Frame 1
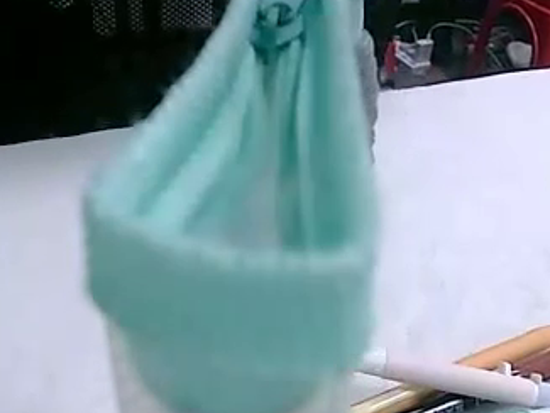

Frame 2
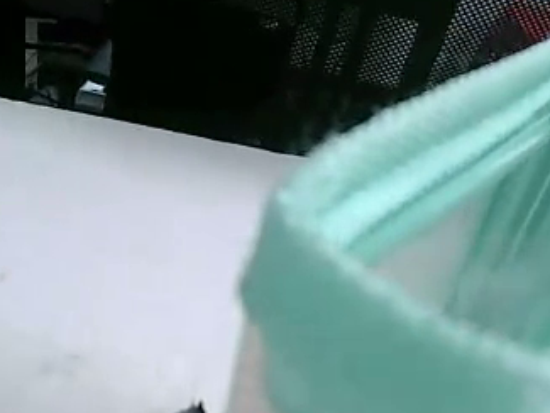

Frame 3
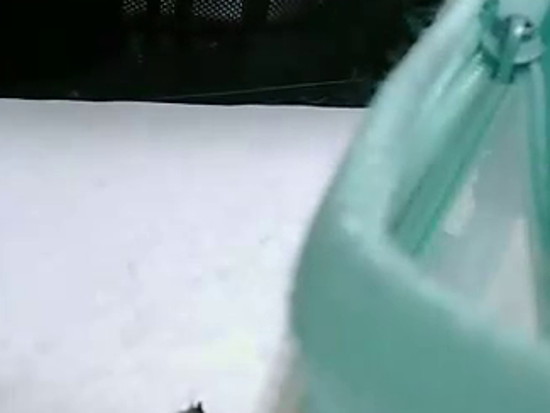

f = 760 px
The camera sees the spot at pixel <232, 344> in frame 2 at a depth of 34.3 cm.
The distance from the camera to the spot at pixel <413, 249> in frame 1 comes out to 40.9 cm.
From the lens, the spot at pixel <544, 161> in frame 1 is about 48.4 cm away.
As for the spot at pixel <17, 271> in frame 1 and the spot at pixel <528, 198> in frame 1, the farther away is the spot at pixel <528, 198> in frame 1.
